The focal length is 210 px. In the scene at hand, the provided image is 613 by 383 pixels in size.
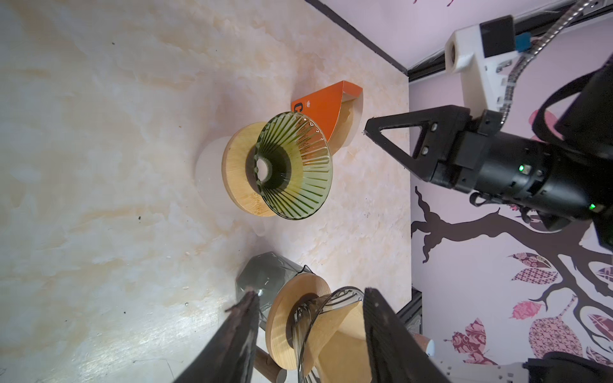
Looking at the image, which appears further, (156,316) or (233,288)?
(233,288)

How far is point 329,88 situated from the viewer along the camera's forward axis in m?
0.323

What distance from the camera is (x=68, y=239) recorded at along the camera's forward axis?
205 mm

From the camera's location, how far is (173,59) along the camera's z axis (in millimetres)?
263

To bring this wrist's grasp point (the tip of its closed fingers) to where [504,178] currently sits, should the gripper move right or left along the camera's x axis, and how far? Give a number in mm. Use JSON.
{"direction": "right", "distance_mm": 172}

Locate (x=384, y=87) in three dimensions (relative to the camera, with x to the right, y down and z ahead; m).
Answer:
(0.210, -0.253, 0.611)

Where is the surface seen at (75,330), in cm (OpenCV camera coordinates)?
(-22.7, 13.4, 20.7)

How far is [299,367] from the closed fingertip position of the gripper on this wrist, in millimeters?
141

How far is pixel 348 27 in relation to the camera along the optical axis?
1.700ft

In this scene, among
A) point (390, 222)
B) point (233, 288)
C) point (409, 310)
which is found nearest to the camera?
point (233, 288)

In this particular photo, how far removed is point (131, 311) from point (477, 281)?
0.829 metres

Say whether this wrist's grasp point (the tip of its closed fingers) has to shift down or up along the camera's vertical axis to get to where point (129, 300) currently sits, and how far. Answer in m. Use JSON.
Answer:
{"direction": "down", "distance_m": 0.071}

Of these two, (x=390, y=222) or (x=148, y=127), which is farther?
(x=390, y=222)

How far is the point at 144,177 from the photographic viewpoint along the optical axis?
0.798 feet

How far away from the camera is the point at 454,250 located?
2.276 feet

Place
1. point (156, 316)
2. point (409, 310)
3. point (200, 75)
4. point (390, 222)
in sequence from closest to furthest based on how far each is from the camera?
point (156, 316)
point (200, 75)
point (390, 222)
point (409, 310)

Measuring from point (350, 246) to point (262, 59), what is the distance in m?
0.398

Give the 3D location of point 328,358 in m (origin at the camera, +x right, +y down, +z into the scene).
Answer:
(0.019, 0.183, 0.238)

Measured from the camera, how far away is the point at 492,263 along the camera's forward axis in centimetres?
62.2

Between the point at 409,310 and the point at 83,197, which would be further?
the point at 409,310

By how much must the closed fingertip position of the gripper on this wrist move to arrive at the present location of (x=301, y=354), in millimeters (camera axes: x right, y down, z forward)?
(-7, 93, 97)

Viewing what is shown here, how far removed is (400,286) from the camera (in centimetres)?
66.5

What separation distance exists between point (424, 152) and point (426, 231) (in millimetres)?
660

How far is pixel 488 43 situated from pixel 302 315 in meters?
0.306

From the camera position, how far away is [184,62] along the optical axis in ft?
0.890

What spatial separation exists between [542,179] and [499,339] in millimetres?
696

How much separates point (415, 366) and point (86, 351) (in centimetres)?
31.4
